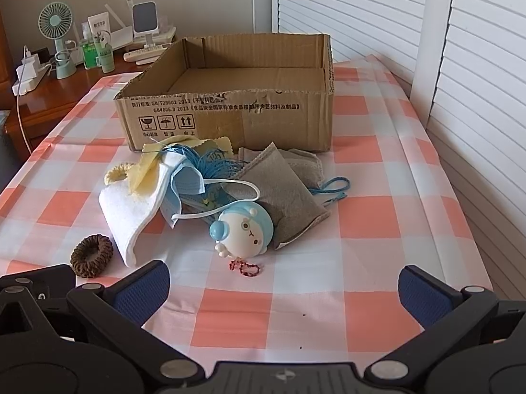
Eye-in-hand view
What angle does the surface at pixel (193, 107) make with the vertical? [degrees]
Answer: 1 deg.
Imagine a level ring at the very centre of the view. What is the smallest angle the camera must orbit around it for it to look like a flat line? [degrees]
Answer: 42 deg.
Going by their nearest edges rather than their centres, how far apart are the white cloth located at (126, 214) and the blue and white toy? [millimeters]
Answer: 44 mm.
